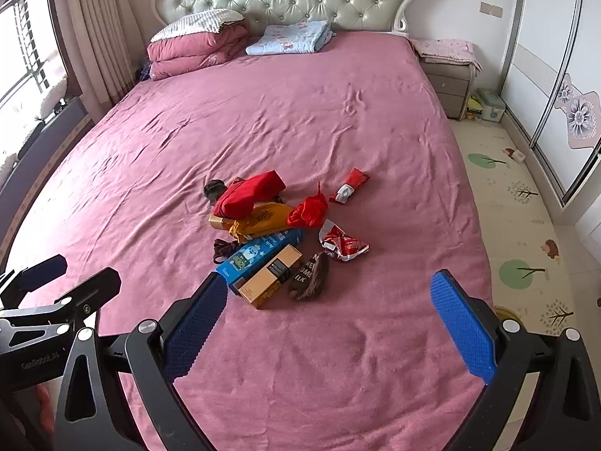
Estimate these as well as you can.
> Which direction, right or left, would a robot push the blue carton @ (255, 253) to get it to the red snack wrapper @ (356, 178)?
right
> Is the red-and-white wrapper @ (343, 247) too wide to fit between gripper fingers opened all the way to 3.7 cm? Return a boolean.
True
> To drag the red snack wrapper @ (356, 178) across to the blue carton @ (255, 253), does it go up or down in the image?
down
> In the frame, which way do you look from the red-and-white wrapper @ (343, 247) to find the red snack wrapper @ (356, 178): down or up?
up
